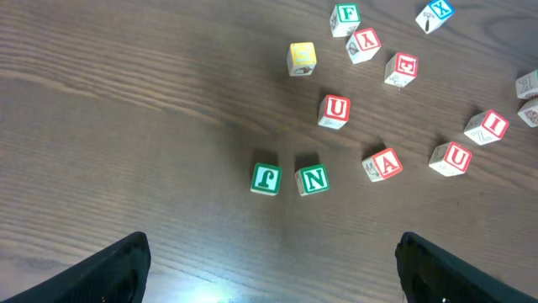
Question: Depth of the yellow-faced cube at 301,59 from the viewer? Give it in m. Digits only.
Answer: 0.347

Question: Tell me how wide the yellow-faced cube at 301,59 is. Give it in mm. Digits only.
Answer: 36

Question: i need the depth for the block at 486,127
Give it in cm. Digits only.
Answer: 34.6

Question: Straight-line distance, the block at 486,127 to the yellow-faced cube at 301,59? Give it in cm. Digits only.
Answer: 25.2

